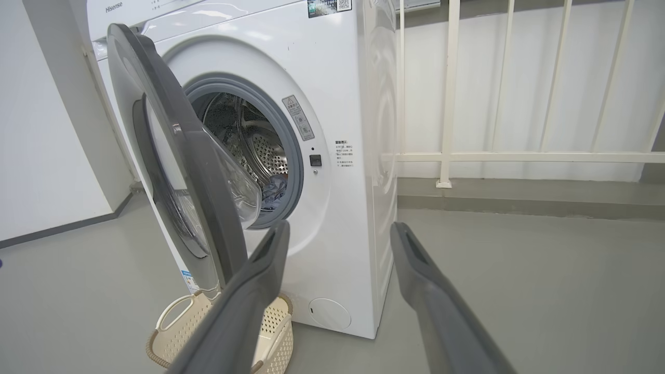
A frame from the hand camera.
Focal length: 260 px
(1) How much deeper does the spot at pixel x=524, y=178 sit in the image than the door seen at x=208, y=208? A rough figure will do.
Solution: Around 88 centimetres deeper.
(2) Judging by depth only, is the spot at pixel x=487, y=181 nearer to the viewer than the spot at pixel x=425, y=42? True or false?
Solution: false
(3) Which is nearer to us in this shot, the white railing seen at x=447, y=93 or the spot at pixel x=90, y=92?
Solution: the white railing seen at x=447, y=93
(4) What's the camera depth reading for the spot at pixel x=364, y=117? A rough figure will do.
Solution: That's 40 centimetres.
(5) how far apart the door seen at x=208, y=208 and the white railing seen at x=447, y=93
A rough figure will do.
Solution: Around 97 centimetres.
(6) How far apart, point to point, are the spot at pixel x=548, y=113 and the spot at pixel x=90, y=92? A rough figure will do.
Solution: 216 centimetres
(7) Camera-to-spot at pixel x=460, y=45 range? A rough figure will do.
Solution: Looks like 97 centimetres.
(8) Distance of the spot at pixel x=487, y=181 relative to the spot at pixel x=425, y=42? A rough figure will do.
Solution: About 67 centimetres apart.
